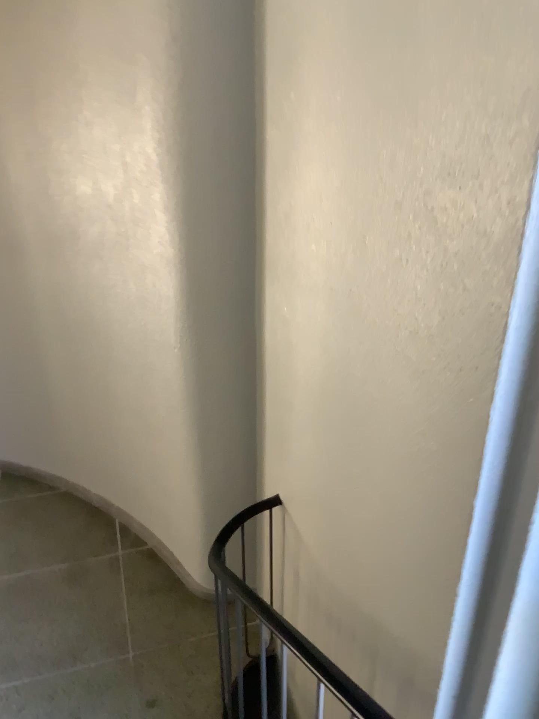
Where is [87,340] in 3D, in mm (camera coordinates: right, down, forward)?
(-983, -64, 3252)

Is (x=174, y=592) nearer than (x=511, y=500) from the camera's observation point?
No

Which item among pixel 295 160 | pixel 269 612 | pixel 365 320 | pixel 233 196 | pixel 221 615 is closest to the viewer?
pixel 365 320

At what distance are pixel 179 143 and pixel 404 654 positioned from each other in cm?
178

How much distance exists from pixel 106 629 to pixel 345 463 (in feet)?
6.20

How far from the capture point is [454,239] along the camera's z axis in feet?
3.48

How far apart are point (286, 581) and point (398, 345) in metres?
1.54

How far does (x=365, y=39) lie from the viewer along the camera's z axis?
1296mm

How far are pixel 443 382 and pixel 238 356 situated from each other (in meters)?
1.48

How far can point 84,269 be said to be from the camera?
9.96ft

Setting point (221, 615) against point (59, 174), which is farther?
point (59, 174)

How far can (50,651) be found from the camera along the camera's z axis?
2818 millimetres

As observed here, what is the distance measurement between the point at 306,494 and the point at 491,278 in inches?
51.4

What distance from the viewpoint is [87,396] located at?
346 cm

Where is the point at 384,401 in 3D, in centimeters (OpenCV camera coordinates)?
(28, 12, 142)

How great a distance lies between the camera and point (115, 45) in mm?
2295

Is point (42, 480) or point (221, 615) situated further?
point (42, 480)

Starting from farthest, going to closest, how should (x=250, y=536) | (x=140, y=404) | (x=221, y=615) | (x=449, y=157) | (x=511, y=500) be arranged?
(x=140, y=404) → (x=250, y=536) → (x=221, y=615) → (x=511, y=500) → (x=449, y=157)

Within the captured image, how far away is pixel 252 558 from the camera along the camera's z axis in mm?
2781

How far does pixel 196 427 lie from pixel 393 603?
137 cm

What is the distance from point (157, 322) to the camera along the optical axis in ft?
8.83

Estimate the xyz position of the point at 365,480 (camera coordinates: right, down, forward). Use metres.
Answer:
(0.26, 0.34, 1.59)

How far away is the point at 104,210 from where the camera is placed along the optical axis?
2.74 metres
